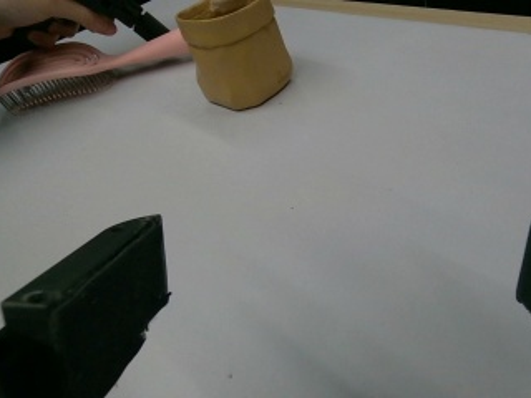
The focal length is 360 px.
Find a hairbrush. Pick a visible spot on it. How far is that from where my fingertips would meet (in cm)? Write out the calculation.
Where the fingertips would meet: at (333, 220), depth ≈ 11.2 cm
Hairbrush: at (62, 72), depth ≈ 37.1 cm
Forward = object depth - fingertip depth = 37.1 - 11.2 = 25.9 cm
Right of the fingertips ≈ -26.0 cm
Down from the fingertips ≈ -13.8 cm
Straight-line distance = √(forward² + right² + down²) = √(25.9² + (-26.0)² + (-13.8)²) = 39.2 cm
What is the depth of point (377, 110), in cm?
28.2
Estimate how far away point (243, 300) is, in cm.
18.2
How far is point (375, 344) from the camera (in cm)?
15.6
